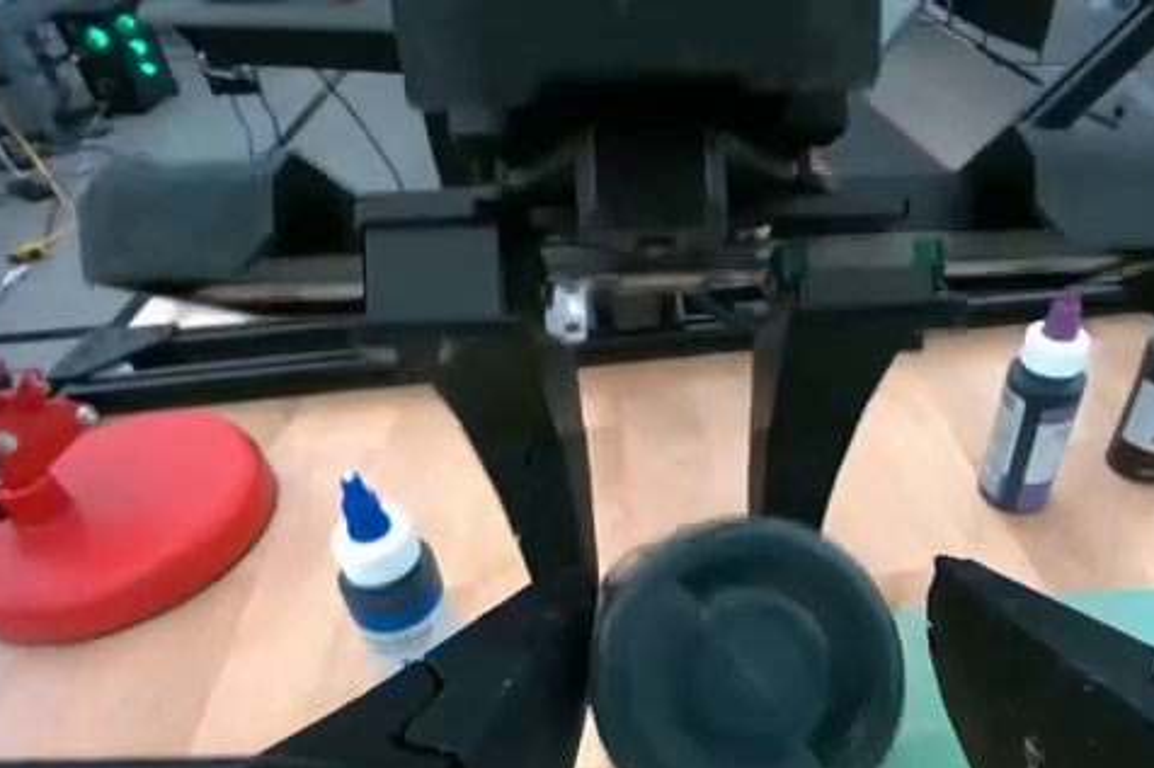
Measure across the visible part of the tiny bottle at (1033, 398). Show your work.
True size ≈ 3.4 cm
Edge pixels: (1004, 390), (1074, 411)
Apparent size = sqrt((1074 - 1004)^2 + (411 - 390)^2) = 73 px
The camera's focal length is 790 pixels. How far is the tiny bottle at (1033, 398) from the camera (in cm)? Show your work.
Depth = focal length * true size / apparent size = 790 * 3.4 / 73 = 36.8 cm
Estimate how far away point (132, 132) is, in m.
4.00
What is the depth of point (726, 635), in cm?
9.6
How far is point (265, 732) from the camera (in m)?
0.33
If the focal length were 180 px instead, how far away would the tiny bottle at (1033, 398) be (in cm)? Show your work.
Depth = focal length * true size / apparent size = 180 * 3.4 / 73 = 8.4 cm
